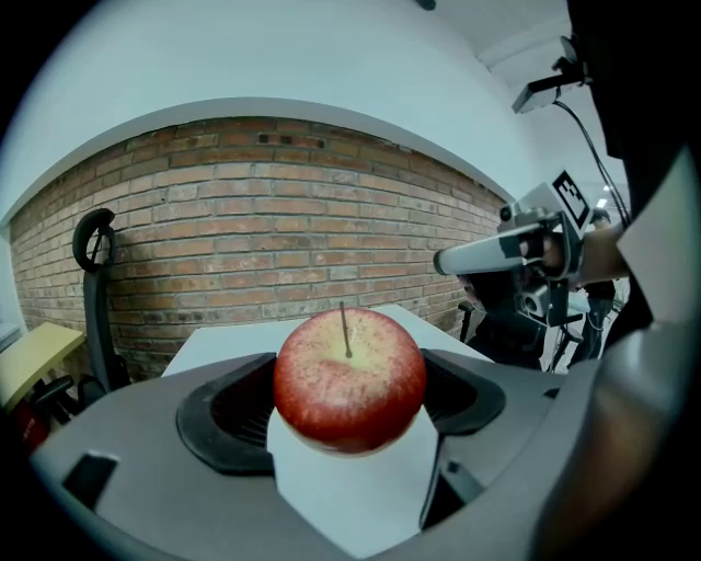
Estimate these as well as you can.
**Question:** depth from camera for the apple at x=348, y=377
[inches] Just the number.
**Answer:** 2.3

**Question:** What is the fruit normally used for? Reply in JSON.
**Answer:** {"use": "eating"}

**Question:** Tell me the distance from the viewpoint to the brick wall at x=274, y=230. [inches] Just the number.
**Answer:** 18.3

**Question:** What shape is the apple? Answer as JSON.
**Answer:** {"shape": "round"}

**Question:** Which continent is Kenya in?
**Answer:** Africa

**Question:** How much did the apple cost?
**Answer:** I can't tell the apple's price from the photo.

